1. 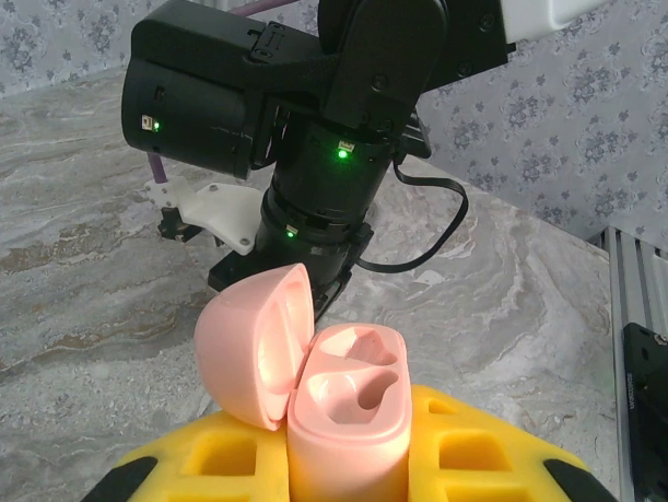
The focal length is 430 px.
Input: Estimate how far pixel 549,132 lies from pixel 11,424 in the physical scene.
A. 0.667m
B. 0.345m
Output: A.
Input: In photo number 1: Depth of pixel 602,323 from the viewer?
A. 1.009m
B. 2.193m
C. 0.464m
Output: C.
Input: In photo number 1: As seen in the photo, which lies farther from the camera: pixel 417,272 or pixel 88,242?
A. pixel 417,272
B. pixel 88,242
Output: A.
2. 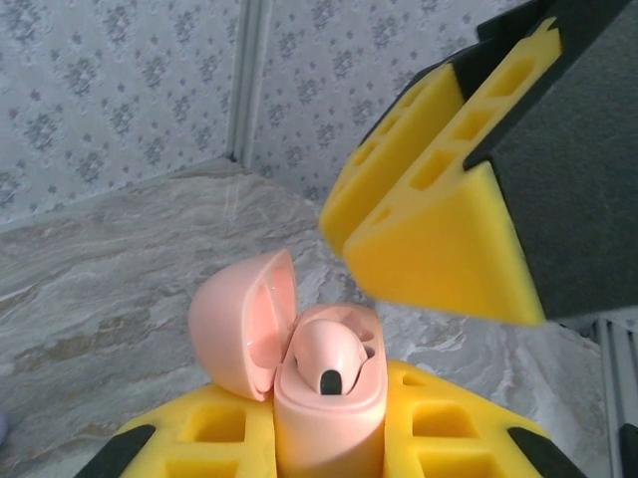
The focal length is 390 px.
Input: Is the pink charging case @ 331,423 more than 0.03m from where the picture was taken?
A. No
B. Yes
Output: B.
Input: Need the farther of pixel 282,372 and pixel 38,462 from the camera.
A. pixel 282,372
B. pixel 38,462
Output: B.
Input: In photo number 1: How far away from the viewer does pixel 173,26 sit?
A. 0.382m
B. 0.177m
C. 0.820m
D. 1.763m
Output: B.
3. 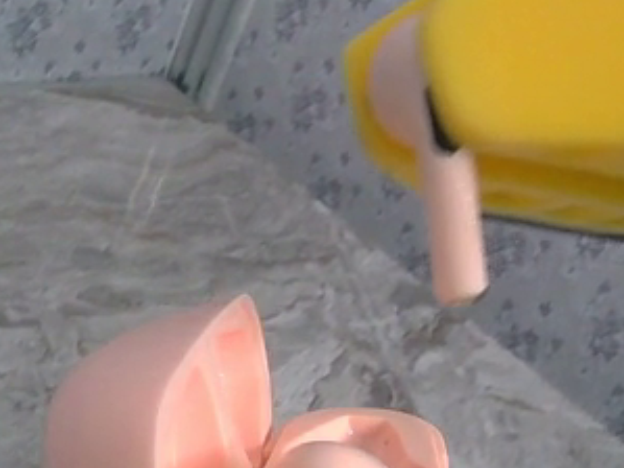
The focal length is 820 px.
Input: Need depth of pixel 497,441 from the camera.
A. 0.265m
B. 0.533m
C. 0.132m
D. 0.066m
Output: B.
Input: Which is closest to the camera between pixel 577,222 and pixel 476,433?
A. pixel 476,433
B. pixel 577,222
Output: B.
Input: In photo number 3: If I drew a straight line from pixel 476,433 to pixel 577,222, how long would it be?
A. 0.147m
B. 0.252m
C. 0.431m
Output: C.
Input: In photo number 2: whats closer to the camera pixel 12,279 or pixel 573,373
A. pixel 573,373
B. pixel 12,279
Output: B.
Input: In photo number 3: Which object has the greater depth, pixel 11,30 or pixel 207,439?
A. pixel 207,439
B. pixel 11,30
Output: B.
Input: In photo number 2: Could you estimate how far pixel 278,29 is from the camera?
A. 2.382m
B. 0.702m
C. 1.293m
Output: B.
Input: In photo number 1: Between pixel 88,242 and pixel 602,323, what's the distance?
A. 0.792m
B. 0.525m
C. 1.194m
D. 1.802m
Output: B.
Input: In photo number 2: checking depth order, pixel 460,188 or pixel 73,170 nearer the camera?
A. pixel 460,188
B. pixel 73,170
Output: A.
